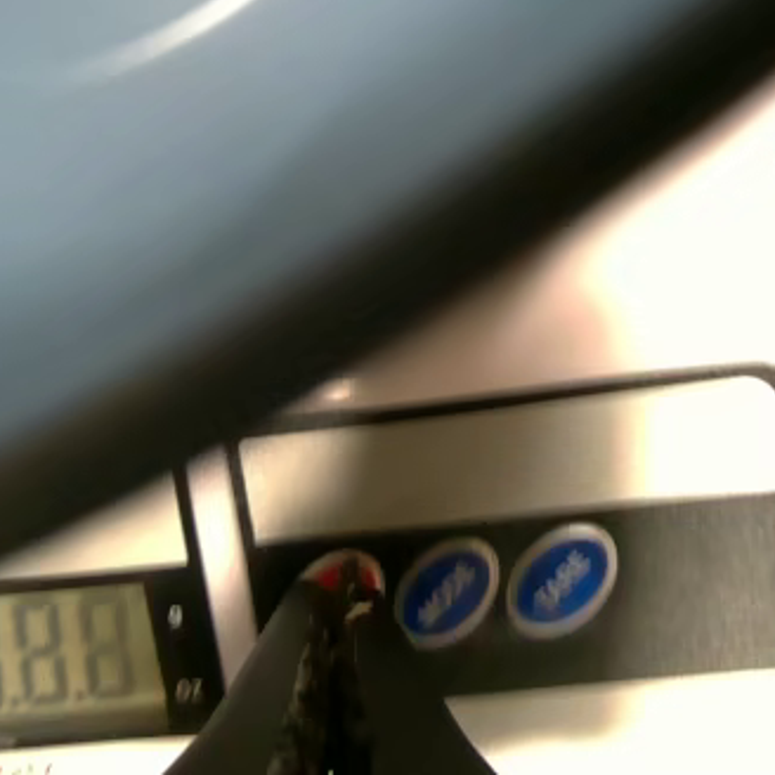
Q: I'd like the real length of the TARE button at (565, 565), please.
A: approximately 1.6cm
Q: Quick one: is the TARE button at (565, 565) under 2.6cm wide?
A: yes
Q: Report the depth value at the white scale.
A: approximately 9.1cm
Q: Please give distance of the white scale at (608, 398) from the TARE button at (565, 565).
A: approximately 2.1cm
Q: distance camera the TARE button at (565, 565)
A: approximately 9.3cm
